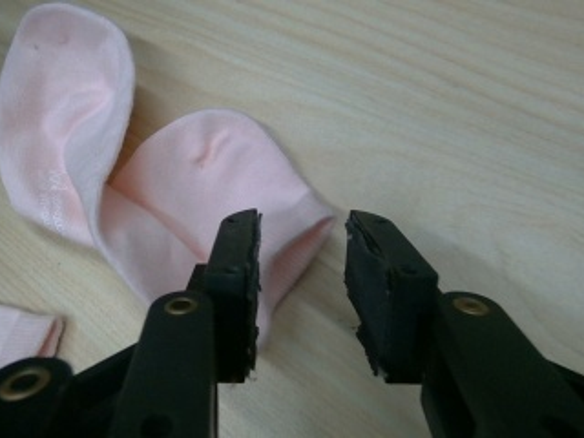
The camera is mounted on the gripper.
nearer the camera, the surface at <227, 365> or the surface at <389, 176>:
The surface at <227, 365>.
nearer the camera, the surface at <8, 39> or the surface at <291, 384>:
The surface at <291, 384>.
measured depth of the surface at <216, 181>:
13.9 centimetres.
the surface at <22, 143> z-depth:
15.8 centimetres.
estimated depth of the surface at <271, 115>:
15.3 centimetres.
